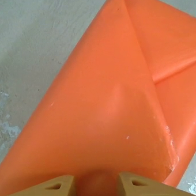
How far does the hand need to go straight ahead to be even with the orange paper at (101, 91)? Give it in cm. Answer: The orange paper at (101, 91): 1.7 centimeters.
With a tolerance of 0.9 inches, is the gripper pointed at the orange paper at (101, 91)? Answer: no
